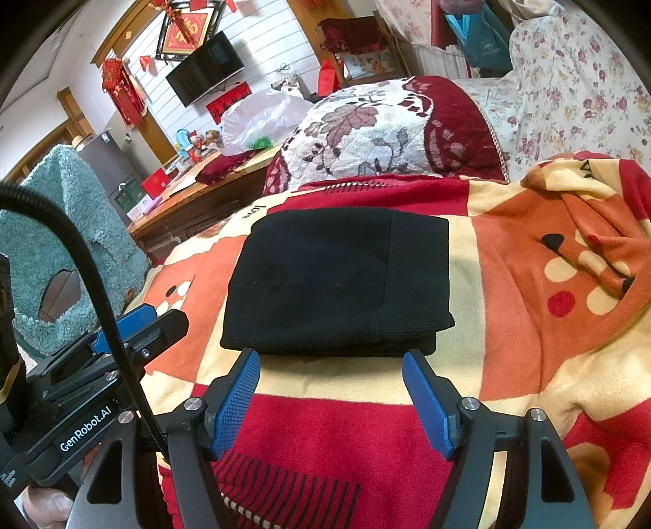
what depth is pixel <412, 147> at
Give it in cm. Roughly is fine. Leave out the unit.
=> 39
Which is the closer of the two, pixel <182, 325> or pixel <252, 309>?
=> pixel <182, 325>
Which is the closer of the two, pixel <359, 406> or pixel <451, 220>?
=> pixel <359, 406>
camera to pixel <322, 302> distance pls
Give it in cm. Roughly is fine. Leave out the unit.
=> 21
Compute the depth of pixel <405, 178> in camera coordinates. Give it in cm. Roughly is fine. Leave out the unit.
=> 40
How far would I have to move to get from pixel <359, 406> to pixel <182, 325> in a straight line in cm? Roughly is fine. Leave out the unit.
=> 15
